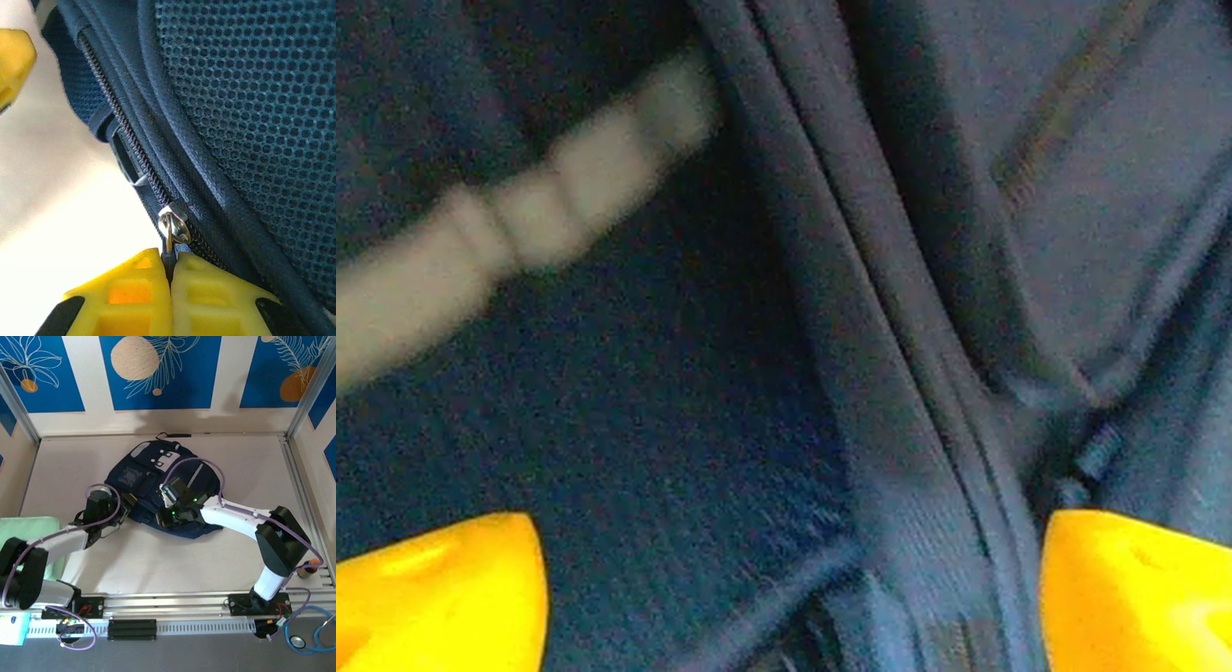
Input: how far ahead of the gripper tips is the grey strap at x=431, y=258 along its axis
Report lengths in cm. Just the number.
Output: 3.3
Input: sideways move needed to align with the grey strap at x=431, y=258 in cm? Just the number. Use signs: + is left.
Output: 4.6
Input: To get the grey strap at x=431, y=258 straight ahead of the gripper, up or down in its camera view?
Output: up
